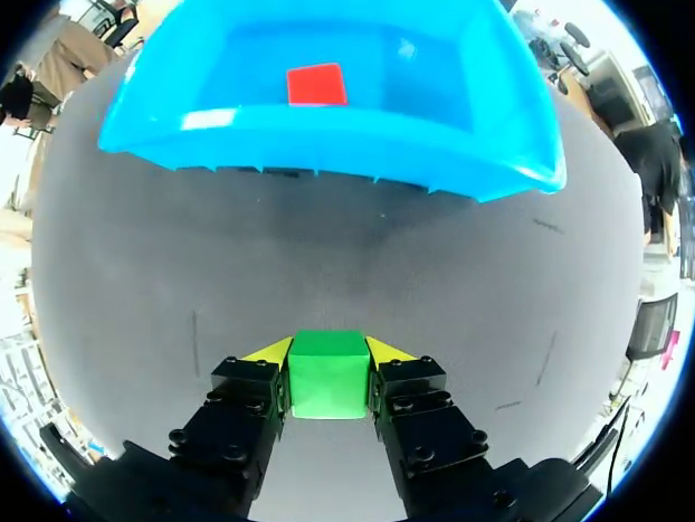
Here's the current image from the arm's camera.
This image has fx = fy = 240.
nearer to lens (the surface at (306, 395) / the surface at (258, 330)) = the surface at (306, 395)
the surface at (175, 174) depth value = 12.9 centimetres
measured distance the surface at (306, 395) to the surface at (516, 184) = 13.7 centimetres
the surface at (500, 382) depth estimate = 14.7 centimetres
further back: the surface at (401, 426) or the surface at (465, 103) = the surface at (465, 103)
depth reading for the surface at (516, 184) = 9.0 centimetres
